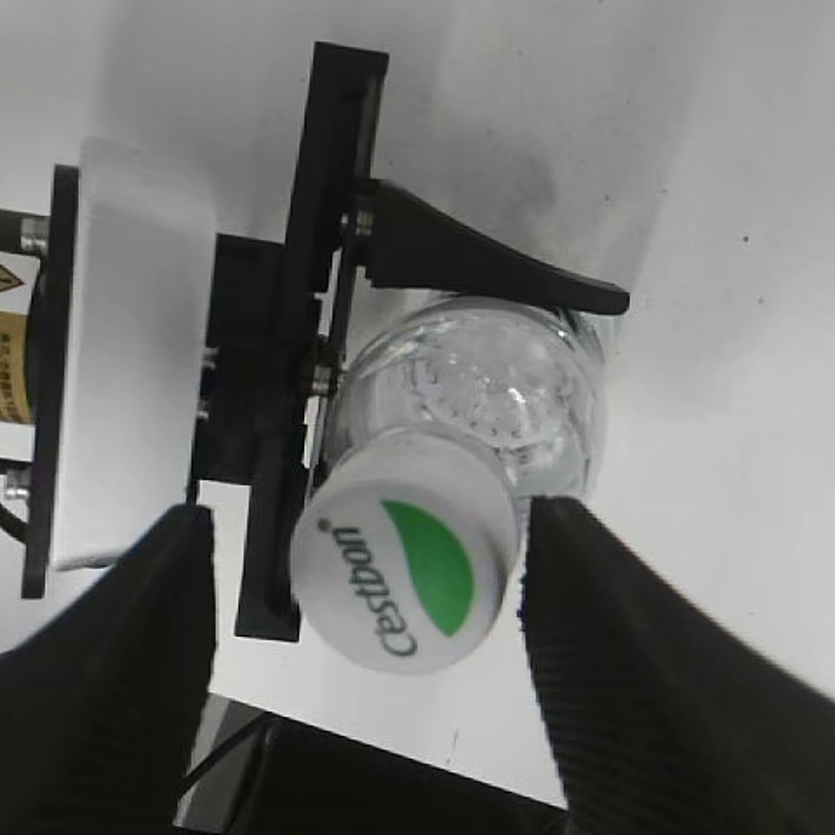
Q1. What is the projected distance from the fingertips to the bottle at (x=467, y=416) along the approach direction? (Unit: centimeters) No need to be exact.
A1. 7 cm

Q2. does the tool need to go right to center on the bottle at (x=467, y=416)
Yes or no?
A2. yes

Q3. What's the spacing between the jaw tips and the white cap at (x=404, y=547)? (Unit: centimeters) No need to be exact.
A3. 1 cm

